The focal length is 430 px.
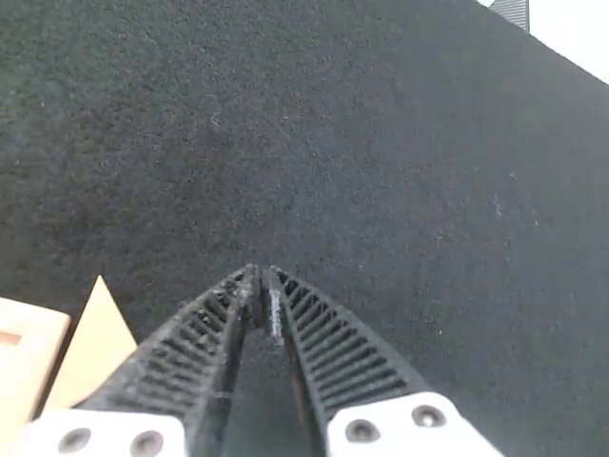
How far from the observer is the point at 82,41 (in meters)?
0.19

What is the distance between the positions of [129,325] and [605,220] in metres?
0.28

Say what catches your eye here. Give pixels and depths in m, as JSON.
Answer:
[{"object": "wood-coloured triangle", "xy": [91, 343], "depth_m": 0.149}]

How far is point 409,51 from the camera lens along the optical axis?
26.7cm

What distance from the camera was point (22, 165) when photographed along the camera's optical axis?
0.542 feet

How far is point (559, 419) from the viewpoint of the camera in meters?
0.21

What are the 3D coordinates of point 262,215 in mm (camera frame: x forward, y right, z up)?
(192, -16, 3)

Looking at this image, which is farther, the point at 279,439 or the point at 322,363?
the point at 279,439

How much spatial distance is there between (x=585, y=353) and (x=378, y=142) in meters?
0.16

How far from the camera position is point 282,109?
0.22m

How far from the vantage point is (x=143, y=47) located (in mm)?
203

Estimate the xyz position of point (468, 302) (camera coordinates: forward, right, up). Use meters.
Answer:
(0.214, 0.084, -0.040)

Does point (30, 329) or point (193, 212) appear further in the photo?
point (193, 212)

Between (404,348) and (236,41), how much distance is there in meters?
0.17

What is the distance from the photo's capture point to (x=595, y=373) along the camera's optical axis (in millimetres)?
225

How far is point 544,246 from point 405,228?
0.09 meters

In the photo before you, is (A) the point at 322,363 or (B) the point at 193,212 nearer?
(A) the point at 322,363

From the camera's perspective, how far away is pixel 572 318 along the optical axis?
0.769 ft
